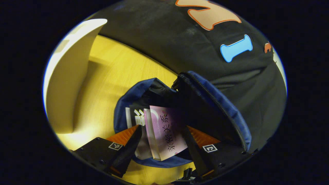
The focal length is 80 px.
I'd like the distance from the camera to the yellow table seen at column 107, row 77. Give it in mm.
208
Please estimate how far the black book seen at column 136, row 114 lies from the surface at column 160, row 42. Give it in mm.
343
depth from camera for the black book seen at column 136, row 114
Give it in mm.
177
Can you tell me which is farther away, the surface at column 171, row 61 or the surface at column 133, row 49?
surface at column 171, row 61
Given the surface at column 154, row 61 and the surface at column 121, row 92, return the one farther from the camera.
surface at column 154, row 61
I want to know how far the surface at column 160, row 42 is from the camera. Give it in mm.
303
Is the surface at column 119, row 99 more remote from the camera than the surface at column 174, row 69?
no
